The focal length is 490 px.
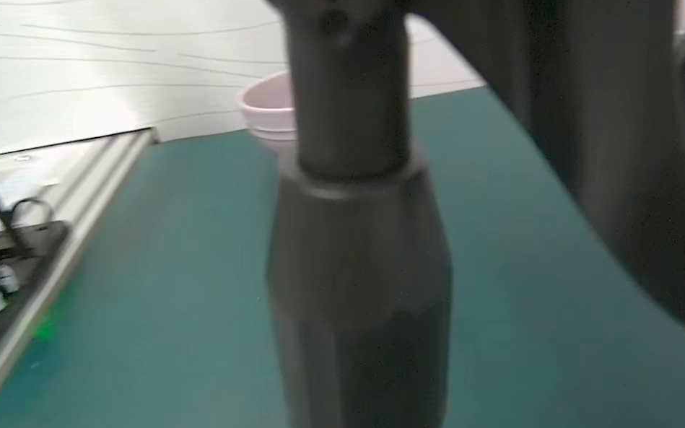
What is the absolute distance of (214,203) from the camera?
431 millimetres

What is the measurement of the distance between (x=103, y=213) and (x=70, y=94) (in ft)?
0.69

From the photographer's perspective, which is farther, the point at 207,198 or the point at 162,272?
the point at 207,198

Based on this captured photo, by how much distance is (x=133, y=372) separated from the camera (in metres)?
0.27

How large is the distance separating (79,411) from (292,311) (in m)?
0.25

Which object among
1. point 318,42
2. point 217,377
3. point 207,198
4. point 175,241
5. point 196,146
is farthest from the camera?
point 196,146

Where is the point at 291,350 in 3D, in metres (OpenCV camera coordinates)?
(-0.007, 0.017, 0.067)

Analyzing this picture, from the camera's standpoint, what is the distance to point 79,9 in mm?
534

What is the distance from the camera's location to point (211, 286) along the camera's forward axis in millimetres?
328

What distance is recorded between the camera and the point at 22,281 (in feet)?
1.13

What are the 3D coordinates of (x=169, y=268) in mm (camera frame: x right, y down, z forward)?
(-124, 36, 356)

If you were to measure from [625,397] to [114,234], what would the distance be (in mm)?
378

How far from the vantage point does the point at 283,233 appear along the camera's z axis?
6.1 centimetres

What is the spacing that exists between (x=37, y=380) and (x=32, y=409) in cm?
2.1

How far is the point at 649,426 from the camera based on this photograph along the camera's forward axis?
0.20 metres

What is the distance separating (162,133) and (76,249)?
0.24 metres

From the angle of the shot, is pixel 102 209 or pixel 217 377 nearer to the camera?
pixel 217 377

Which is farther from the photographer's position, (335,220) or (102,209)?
(102,209)

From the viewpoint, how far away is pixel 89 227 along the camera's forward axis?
1.377 feet

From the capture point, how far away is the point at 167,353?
28.1 centimetres

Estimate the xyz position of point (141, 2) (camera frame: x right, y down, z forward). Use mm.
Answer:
(-217, -214, 533)

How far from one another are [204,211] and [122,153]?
196mm

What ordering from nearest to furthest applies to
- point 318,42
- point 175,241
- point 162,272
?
point 318,42 → point 162,272 → point 175,241
